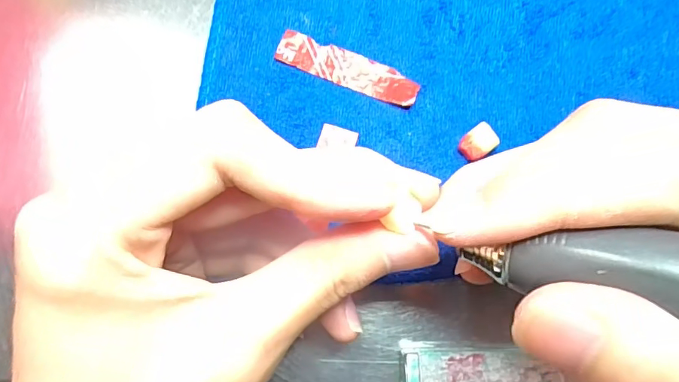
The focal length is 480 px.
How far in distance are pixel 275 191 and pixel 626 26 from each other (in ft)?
0.556

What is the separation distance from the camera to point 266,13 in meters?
0.200

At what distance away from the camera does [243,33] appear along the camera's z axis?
19.9cm

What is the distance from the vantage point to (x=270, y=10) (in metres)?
0.200

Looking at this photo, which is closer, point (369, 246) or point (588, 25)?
point (369, 246)

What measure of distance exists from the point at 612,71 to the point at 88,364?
206mm

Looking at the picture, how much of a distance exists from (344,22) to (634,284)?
0.148m

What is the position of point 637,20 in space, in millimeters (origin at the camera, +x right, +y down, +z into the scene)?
(122, -70, 197)

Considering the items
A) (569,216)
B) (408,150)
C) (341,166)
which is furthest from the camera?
(408,150)

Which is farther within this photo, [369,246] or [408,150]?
[408,150]

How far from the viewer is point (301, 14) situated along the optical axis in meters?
0.200

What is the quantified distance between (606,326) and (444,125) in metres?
0.114

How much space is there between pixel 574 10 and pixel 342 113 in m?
0.105

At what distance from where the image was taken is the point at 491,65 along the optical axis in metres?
0.194

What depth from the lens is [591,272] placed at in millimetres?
96

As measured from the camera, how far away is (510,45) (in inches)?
7.71

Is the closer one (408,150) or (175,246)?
(175,246)

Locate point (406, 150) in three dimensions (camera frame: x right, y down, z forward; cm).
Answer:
(2.6, -1.6, 18.9)

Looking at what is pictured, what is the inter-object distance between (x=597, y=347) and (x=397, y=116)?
0.120 m

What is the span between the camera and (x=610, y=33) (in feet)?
0.644

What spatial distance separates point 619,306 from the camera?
8.9 cm

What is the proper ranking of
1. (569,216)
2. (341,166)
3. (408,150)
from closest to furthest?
(569,216), (341,166), (408,150)

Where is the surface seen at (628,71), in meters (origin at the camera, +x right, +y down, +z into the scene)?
(0.115, -0.048, 0.193)
